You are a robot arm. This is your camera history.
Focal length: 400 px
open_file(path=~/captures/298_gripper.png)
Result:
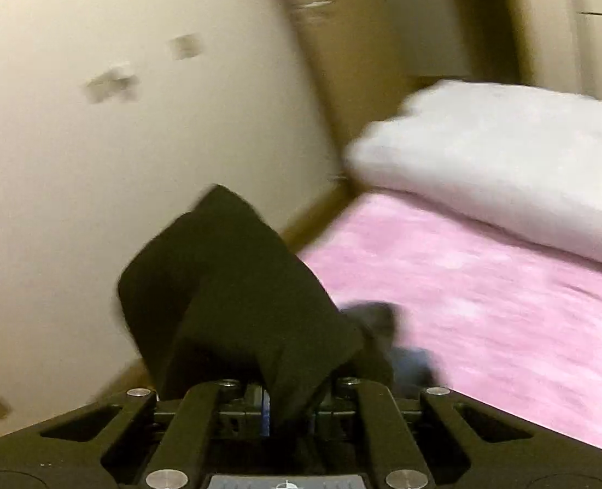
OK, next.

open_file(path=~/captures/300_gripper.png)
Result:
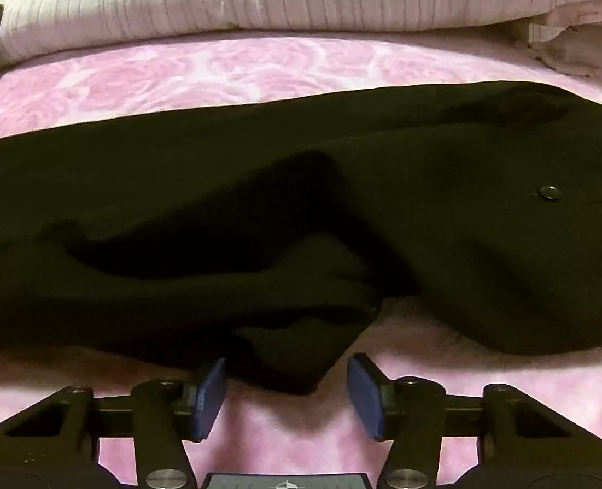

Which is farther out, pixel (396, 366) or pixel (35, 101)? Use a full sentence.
Of pixel (396, 366) and pixel (35, 101), the more remote from the camera is pixel (35, 101).

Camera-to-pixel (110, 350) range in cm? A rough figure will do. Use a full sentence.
In this image, the depth of pixel (110, 350) is roughly 16 cm.

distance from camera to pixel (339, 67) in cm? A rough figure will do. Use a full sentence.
Pixel (339, 67) is at a depth of 39 cm.

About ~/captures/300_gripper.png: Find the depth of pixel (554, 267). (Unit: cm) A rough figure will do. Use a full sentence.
The camera is separated from pixel (554, 267) by 17 cm.

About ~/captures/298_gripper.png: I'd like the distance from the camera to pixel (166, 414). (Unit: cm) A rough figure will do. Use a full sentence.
The photo places pixel (166, 414) at a depth of 8 cm.

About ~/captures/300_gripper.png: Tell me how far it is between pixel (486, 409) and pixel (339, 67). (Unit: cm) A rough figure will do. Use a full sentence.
The segment joining pixel (486, 409) and pixel (339, 67) has a length of 38 cm.

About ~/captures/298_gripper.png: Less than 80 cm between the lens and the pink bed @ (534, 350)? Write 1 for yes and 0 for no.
1

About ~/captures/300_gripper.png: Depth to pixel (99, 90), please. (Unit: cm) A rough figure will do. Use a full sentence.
The range from the camera to pixel (99, 90) is 39 cm.

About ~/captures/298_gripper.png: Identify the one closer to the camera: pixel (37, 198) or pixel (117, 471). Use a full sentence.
Of pixel (117, 471) and pixel (37, 198), the one nearer the lens is pixel (117, 471).

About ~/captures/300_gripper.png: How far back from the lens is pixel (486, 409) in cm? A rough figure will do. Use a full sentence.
The range from the camera to pixel (486, 409) is 8 cm.

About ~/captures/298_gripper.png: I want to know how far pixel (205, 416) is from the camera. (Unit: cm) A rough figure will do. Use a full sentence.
The z-distance from the camera to pixel (205, 416) is 8 cm.

